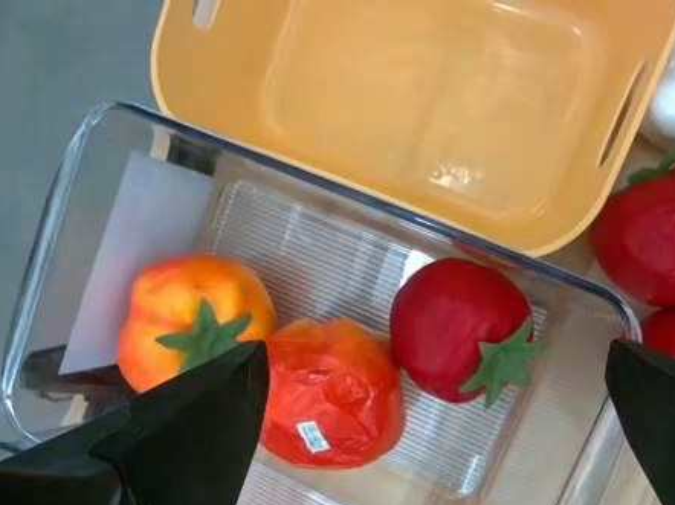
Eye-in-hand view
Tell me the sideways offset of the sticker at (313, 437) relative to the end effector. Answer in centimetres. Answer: 4.7 to the left
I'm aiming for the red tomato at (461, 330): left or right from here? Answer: right
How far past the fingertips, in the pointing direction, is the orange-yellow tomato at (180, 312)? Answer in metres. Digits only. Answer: 0.114
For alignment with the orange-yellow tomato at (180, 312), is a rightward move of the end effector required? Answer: No
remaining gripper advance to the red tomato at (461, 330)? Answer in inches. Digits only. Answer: 3.7
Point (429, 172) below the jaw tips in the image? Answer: No
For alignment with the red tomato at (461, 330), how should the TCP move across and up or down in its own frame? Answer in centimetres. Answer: 1.9 to the right and 3.6 down
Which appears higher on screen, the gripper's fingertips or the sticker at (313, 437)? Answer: The gripper's fingertips
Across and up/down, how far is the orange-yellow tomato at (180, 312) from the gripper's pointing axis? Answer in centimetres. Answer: 10.9 to the left and 3.7 down
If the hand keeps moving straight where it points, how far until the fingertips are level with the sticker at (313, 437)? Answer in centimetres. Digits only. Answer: 9.2
